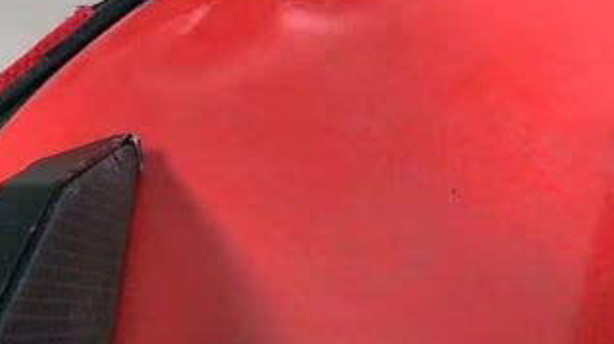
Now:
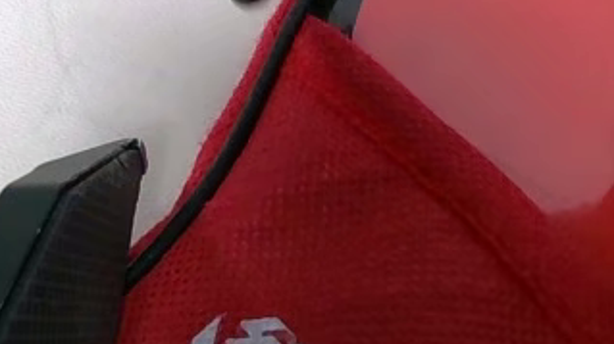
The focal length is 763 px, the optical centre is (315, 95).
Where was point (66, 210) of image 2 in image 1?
on the gripper
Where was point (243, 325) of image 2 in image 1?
out of view
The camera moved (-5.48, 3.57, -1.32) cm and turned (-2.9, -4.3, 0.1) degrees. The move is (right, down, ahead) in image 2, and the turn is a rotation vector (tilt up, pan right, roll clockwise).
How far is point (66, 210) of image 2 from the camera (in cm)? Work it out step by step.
Match in image 1: it moves with the camera, so can't triangulate
Depth ≈ 7.5 cm
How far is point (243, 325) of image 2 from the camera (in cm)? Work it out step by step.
Match in image 1: out of view, so can't triangulate
Depth ≈ 8.6 cm
